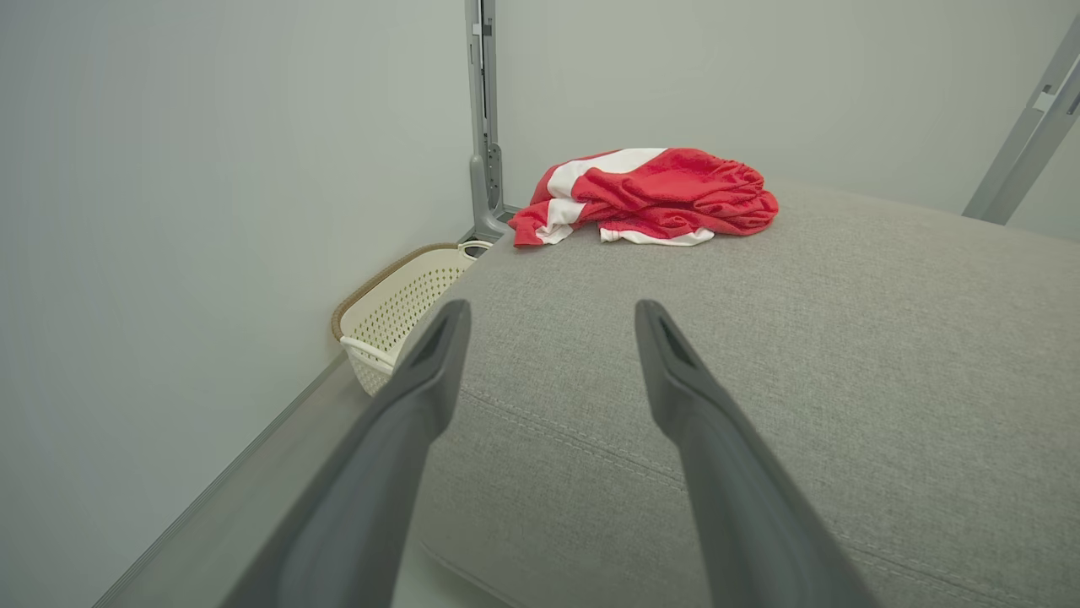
A ruler laid along the red cloth would read about 24.2 cm.
The red cloth is at a depth of 38.4 cm.
